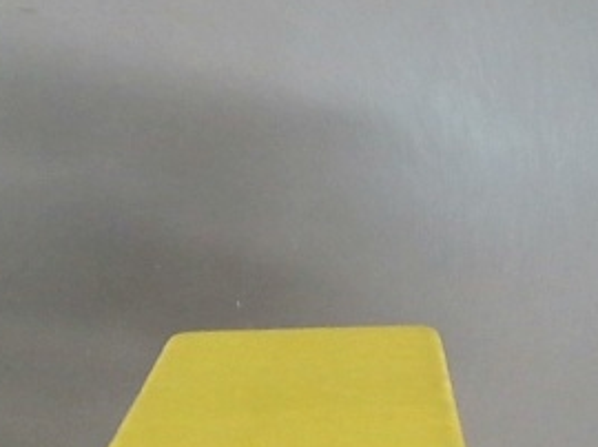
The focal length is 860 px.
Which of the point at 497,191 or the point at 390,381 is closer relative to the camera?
the point at 390,381

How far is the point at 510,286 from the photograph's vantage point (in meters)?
0.383

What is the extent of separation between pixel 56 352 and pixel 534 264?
0.219 meters

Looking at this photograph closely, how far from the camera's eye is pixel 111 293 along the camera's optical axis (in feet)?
1.288

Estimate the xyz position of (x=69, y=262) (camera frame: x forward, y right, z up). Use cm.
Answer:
(39.2, -10.2, -1.7)

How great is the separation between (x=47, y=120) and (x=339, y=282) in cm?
14.8

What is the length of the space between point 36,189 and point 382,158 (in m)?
0.154

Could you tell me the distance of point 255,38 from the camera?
14.78 inches

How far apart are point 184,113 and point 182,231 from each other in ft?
0.171

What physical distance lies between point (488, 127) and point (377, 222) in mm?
65

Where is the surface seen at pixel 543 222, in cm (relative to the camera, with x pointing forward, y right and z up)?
(37.9, 11.0, 0.1)

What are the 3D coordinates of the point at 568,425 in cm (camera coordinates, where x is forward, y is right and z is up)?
(39.0, 12.4, -9.3)

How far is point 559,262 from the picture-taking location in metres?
0.381

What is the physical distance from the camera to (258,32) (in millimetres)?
375

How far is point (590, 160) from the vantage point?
0.374 meters

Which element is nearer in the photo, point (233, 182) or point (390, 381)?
point (390, 381)

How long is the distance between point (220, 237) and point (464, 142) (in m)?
0.116

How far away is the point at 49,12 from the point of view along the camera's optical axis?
0.379 m

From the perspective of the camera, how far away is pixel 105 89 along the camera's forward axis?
382mm

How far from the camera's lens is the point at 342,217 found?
383 millimetres
